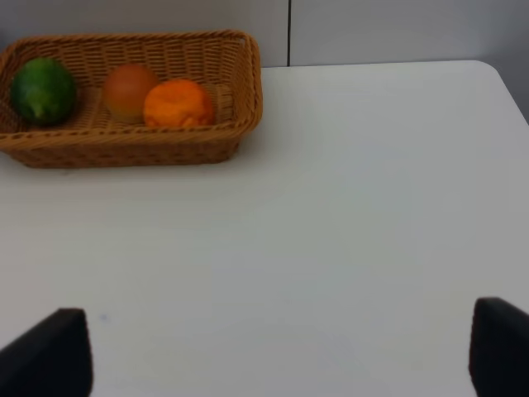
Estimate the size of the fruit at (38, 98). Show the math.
True span: about 7.0 cm
Endpoints: (21, 116), (66, 70)
Span in pixels = sqrt((66 - 21)^2 + (116 - 70)^2) = 64 px
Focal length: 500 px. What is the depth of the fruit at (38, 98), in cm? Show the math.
Distance = focal length * true span / span in pixels = 500 * 7.0 / 64 = 54.7 cm
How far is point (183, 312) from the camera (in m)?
0.423
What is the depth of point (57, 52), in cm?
59.9
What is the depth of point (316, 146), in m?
0.562
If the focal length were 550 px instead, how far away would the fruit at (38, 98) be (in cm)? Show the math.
Distance = focal length * true span / span in pixels = 550 * 7.0 / 64 = 60.2 cm
